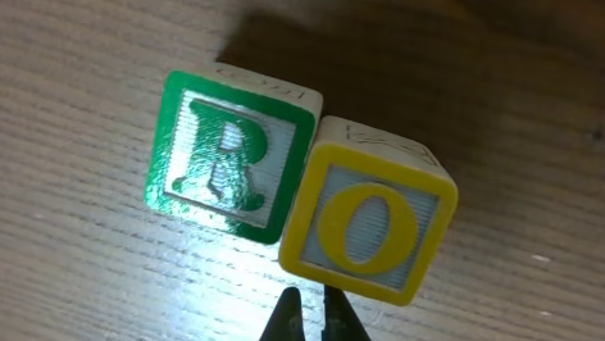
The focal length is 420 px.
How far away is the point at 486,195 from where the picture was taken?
4.33 inches

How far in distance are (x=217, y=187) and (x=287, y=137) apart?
1.7 centimetres

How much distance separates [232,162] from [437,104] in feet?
0.181

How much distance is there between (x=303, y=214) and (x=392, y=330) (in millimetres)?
63

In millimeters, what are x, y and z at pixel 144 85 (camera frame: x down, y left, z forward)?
(-23, 42, 110)

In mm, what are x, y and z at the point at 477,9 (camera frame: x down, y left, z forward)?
(-38, -41, 98)

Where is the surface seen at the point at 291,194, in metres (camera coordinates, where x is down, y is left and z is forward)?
(0.005, 0.002, 0.082)

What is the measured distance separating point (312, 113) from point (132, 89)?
0.192 feet

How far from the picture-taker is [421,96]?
104 millimetres

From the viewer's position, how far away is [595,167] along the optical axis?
10.5 cm

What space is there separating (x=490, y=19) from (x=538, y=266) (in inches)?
2.65

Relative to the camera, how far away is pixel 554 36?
0.098 metres

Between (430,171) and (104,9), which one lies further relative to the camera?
(104,9)

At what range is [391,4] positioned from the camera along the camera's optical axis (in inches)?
3.91

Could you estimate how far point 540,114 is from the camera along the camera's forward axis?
0.103 metres

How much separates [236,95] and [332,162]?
0.86 inches

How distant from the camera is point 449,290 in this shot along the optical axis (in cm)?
11.9

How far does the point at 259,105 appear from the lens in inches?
3.07

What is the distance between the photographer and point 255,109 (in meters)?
0.078

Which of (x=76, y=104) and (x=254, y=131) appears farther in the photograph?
(x=76, y=104)

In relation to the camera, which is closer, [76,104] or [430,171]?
[430,171]
